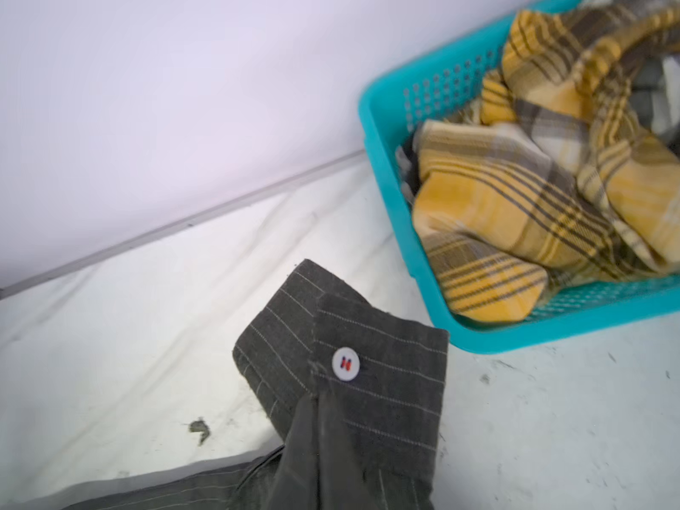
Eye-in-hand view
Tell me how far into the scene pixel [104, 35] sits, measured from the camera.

approximately 231 mm

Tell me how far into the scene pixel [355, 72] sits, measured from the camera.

approximately 315 mm

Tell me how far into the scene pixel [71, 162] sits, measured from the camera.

approximately 335 mm

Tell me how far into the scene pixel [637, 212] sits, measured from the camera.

approximately 223 mm

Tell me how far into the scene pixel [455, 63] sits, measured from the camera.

approximately 293 mm

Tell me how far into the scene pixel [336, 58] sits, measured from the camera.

approximately 297 mm

